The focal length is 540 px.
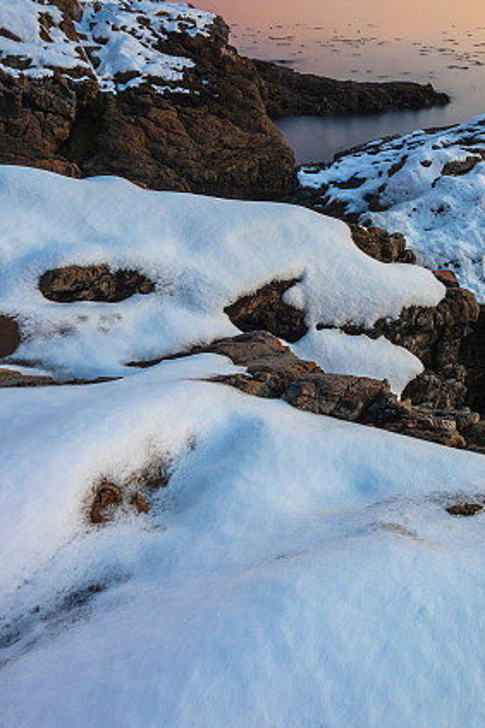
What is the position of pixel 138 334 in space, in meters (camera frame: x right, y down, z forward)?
(-2.10, -0.70, 11.51)

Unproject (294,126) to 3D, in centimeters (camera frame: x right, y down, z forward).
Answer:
(569, -2591, 5497)

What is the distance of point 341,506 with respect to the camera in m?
6.89

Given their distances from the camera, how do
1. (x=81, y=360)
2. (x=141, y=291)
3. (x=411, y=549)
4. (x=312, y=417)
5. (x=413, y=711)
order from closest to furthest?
(x=413, y=711) < (x=411, y=549) < (x=312, y=417) < (x=81, y=360) < (x=141, y=291)

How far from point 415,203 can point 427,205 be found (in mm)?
493

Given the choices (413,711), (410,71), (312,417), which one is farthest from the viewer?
(410,71)

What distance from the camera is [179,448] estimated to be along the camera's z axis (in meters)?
7.60

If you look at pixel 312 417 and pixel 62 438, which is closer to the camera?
pixel 62 438

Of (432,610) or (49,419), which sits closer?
(432,610)

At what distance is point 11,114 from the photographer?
24281 mm

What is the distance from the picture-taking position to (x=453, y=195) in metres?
20.8

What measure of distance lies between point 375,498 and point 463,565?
1.72 meters

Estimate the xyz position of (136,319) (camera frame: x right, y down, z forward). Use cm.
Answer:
(-221, -104, 1180)

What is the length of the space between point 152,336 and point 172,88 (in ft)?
83.1

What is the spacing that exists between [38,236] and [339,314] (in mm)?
7652

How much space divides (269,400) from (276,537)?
118 inches

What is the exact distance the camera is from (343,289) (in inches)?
544

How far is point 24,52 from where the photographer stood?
26.2m

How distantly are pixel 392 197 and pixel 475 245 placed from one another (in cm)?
548

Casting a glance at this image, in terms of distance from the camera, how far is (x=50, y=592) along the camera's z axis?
5.86 metres

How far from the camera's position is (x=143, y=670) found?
454cm

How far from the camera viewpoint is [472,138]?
26.4 m

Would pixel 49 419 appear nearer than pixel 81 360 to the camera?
Yes
